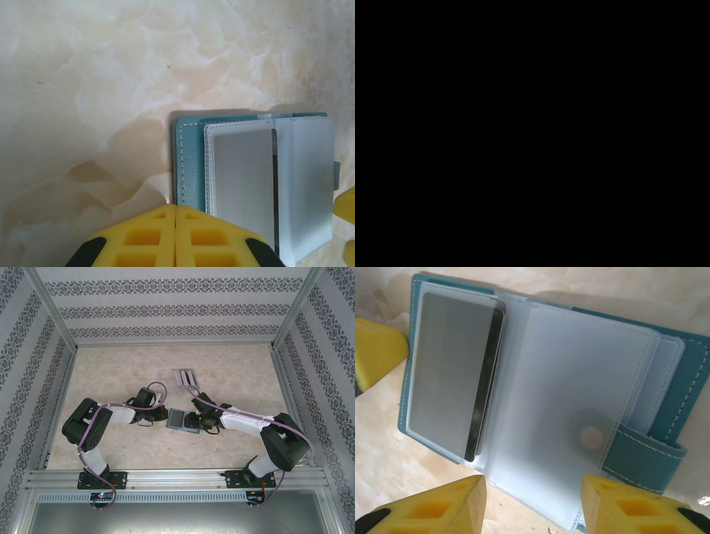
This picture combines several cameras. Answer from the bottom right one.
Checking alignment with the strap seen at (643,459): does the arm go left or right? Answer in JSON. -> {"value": "right"}
